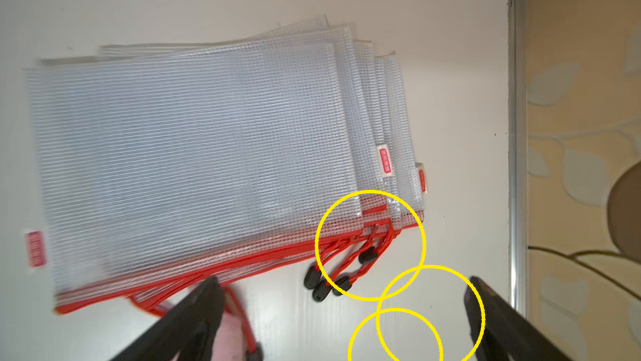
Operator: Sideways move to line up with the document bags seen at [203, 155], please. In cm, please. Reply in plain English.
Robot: The left/right displacement of the document bags seen at [203, 155] relative to the tool tip is 12.2 centimeters to the left.
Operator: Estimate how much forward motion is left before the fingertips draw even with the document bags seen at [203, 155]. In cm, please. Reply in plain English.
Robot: Ignoring sideways offset, the document bags seen at [203, 155] are ahead of the fingertips along the gripper's axis by 13.0 centimeters.
